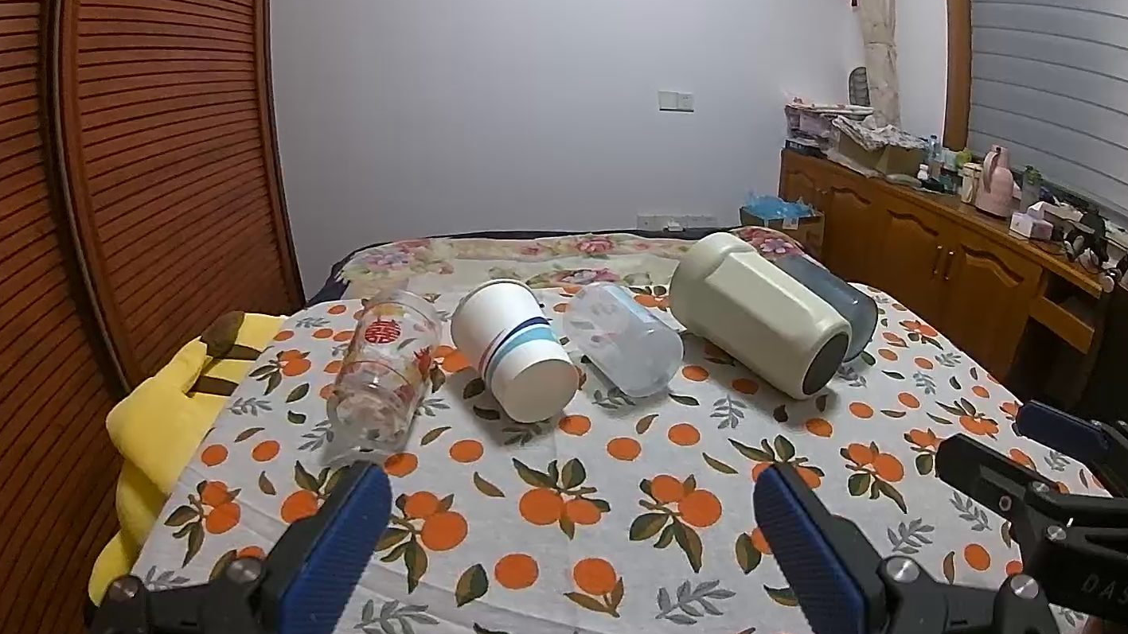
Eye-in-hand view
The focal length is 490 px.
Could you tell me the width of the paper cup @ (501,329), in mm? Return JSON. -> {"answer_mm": 54}
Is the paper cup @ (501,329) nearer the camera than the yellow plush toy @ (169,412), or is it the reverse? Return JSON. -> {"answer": "paper cup"}
